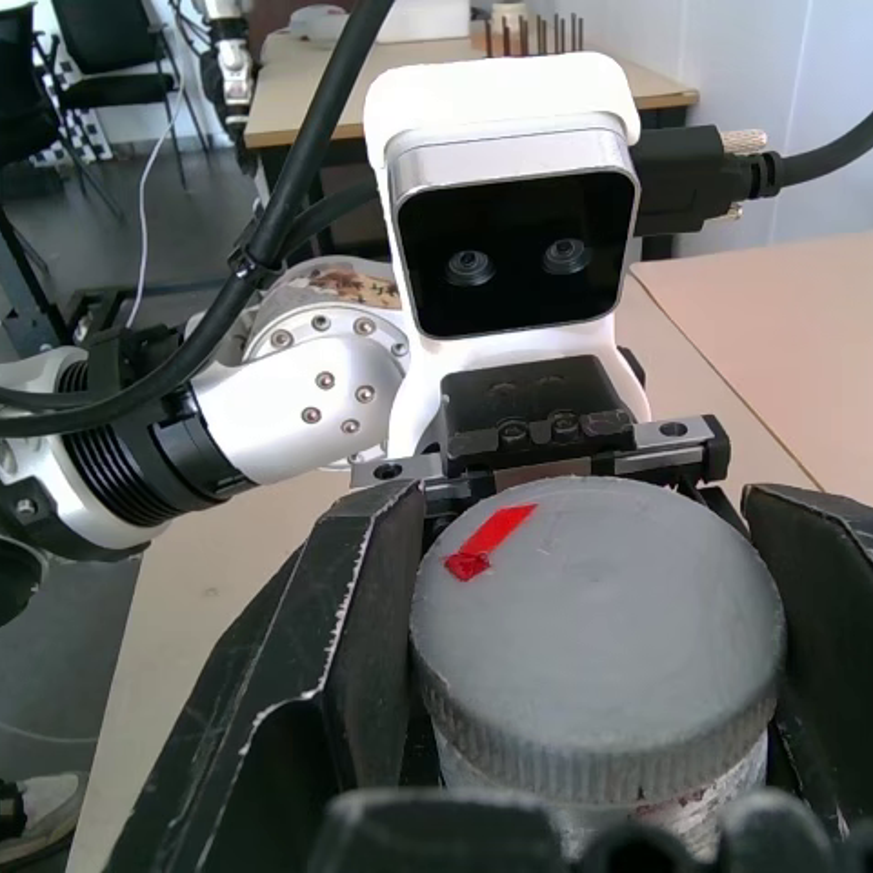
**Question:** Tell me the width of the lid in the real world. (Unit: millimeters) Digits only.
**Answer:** 43

